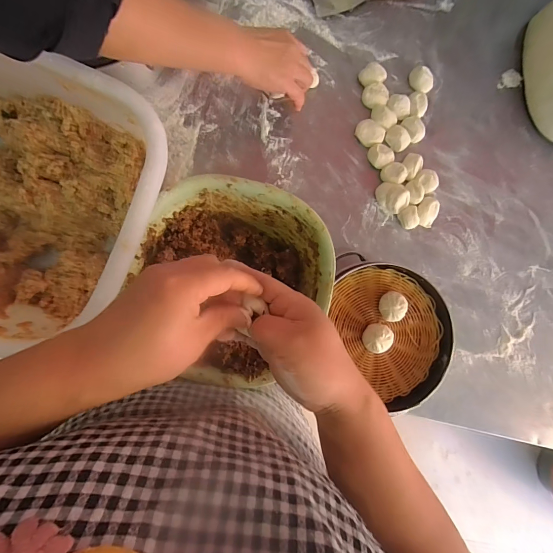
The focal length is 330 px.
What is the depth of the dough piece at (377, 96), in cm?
50.3
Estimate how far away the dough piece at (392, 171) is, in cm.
49.5
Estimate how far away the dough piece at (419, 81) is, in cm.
51.4
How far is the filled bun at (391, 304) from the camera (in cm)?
42.1
